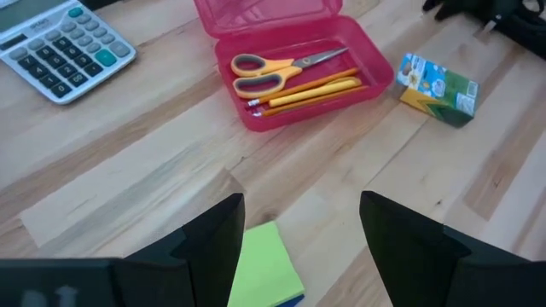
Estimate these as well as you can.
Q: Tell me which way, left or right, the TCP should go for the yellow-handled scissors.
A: The answer is left.
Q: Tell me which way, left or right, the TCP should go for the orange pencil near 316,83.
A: The answer is right.
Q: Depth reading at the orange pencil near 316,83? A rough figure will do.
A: 39 cm.
